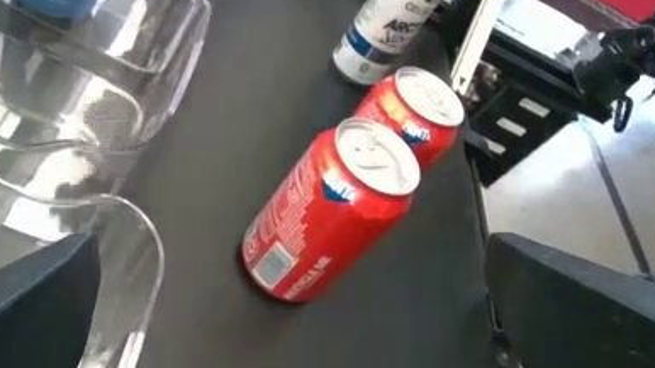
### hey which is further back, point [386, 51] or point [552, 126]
Measured from the camera, the farther of point [386, 51] and point [552, 126] is point [552, 126].

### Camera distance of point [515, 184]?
Point [515, 184] lies at roughly 250.8 centimeters from the camera.

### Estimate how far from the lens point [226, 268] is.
From where the picture was taken, point [226, 268] is about 35.6 centimeters away.

